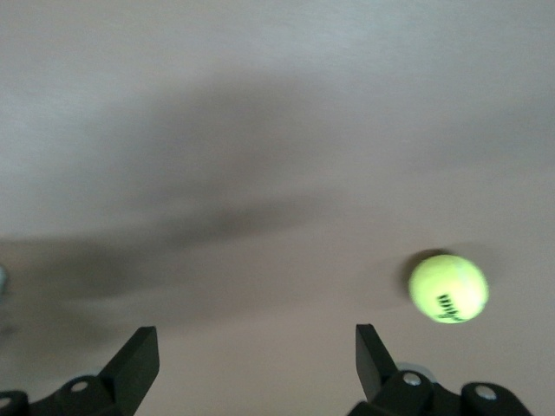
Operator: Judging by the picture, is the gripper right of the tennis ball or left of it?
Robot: Left.
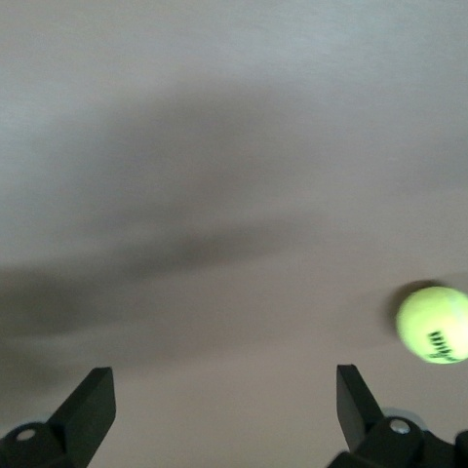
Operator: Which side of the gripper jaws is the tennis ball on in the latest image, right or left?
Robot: Right.
